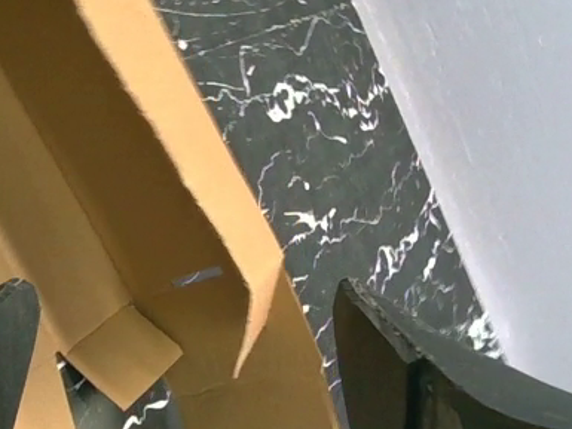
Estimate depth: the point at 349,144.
534 millimetres.
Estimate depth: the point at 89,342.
292 millimetres.
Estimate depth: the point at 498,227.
651 millimetres.
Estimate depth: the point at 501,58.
591 millimetres.
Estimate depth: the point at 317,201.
475 millimetres.
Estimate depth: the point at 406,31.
616 millimetres.
